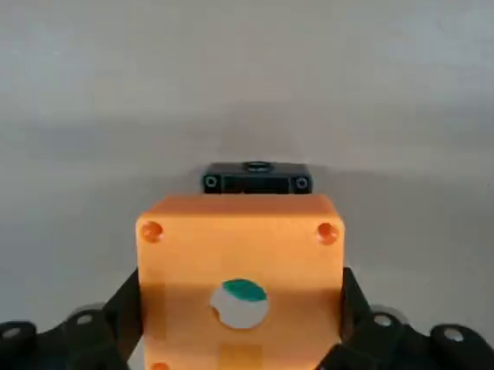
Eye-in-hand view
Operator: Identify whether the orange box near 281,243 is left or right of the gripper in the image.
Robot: right
